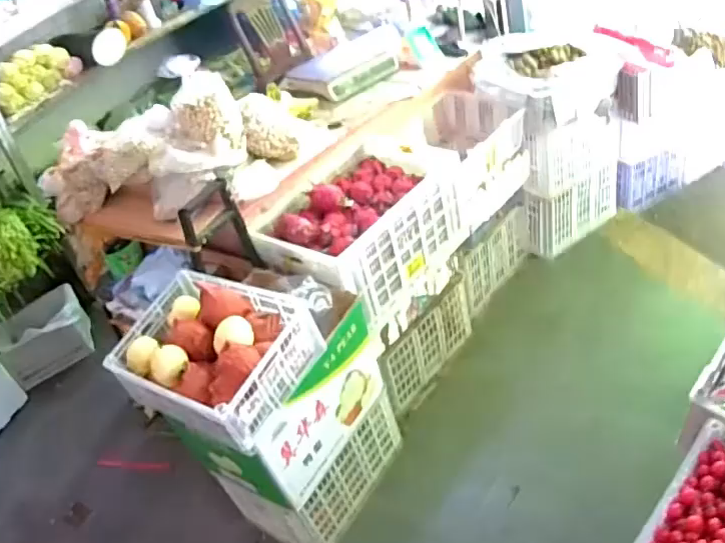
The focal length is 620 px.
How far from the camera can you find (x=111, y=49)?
247.7 cm

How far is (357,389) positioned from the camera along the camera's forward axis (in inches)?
62.06

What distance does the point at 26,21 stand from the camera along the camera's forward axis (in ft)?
7.318

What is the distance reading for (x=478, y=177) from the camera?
1985mm

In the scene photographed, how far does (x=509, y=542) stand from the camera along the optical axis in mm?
1587

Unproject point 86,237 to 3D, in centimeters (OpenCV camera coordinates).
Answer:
(-99.9, -15.2, 208.6)

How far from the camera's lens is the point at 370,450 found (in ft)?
5.603

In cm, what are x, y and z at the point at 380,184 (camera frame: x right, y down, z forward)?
(5.2, -26.3, 183.9)

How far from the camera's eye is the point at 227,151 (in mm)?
1663

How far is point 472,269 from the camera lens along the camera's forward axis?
2.185m

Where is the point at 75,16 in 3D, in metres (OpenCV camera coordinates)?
(-1.623, -1.507, 3.027)

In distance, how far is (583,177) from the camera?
2.342 meters
